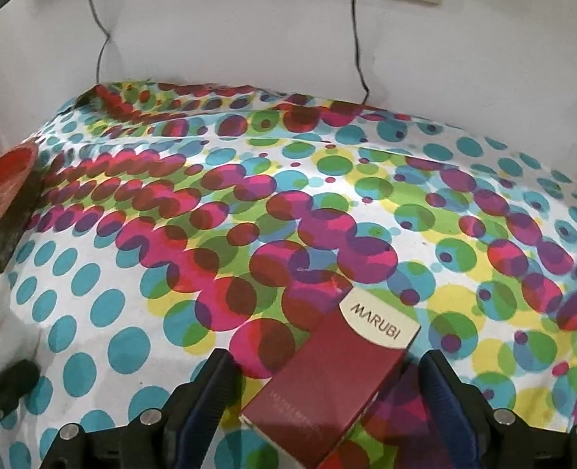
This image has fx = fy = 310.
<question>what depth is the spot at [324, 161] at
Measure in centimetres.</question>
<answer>roughly 21.1 centimetres</answer>
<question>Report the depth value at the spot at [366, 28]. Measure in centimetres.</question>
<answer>roughly 21.9 centimetres</answer>
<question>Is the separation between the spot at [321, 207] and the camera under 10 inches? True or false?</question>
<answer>true</answer>
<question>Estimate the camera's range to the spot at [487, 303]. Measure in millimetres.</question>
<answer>roughly 124 millimetres</answer>
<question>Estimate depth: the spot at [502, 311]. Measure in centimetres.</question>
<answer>roughly 12.0 centimetres</answer>
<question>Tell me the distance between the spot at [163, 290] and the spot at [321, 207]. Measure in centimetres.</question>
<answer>roughly 9.9 centimetres</answer>
